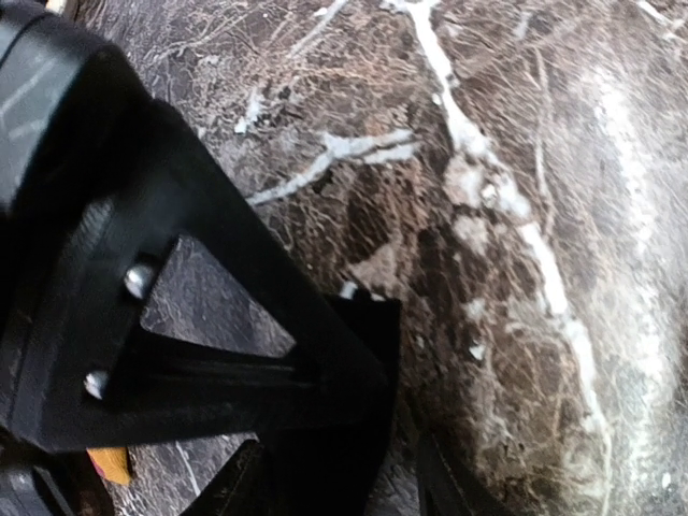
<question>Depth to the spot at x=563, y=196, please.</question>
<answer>It's roughly 3.2 inches from the lens.</answer>
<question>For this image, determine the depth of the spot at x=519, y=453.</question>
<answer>That's 3.2 inches.</answer>
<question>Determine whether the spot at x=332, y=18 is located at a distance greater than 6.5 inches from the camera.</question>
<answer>No.</answer>
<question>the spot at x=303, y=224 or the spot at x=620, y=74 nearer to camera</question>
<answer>That's the spot at x=620, y=74.</answer>
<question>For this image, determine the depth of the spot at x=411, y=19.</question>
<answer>Maybe 4.0 inches.</answer>
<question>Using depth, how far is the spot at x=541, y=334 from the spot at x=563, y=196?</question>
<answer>Just about 1.4 inches.</answer>
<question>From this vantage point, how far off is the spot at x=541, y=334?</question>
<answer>Around 3.2 inches.</answer>
